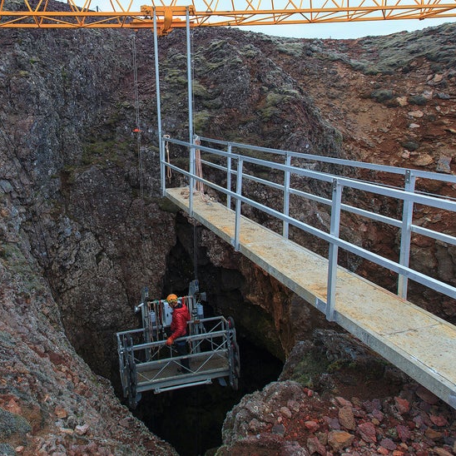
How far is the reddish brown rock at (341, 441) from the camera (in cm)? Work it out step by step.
Edge pixels: (327, 440), (353, 440)
Real span ≈ 23.2 cm
Span in the image = 353 - 327 = 26 px
Focal length ≈ 420 px
Distance = focal length * real span / span in the image = 420 * 23.2 / 26 = 374.8 cm
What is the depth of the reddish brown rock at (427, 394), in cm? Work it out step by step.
Edge pixels: (416, 389), (437, 402)
Real span ≈ 22.4 cm
Span in the image = sqrt((437 - 416)^2 + (402 - 389)^2) = 25 px
Distance = focal length * real span / span in the image = 420 * 22.4 / 25 = 376.3 cm
